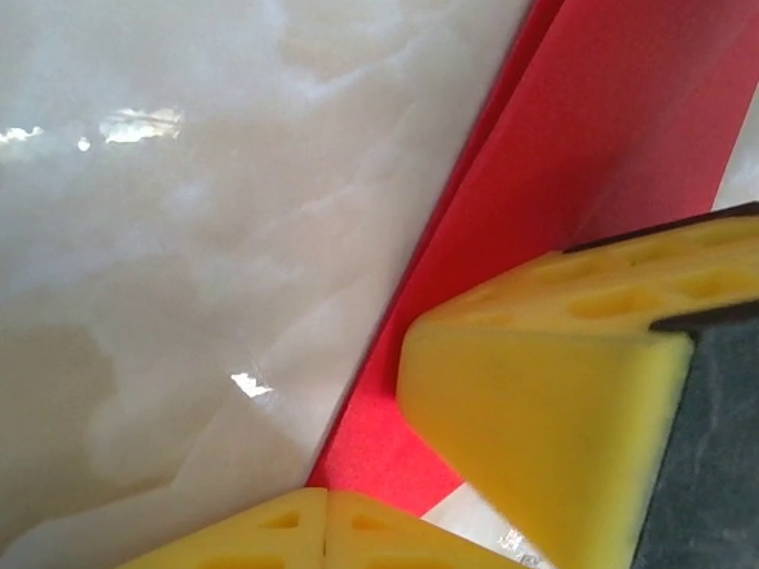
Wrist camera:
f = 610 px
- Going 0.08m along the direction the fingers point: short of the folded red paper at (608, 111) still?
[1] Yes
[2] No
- 2
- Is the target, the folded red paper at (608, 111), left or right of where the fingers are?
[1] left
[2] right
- 2
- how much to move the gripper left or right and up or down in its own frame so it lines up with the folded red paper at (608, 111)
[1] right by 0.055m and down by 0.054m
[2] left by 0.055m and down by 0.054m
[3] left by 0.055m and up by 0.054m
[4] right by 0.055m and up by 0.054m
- 4
